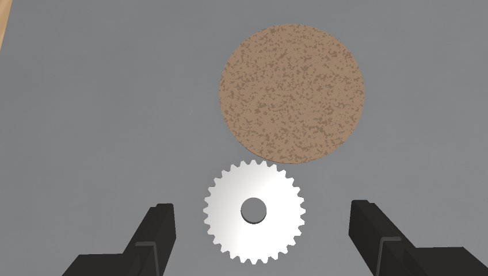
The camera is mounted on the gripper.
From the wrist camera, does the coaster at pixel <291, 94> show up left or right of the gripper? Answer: I'd say right.
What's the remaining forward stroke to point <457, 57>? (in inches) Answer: 2.1 inches forward.
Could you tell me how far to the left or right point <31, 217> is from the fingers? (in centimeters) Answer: About 14.1 centimeters left.
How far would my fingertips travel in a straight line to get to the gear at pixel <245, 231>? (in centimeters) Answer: About 2.5 centimeters straight-line.
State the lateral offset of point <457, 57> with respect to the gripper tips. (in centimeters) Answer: That's 12.2 centimeters right.
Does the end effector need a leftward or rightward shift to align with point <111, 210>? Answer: Left, no doubt.
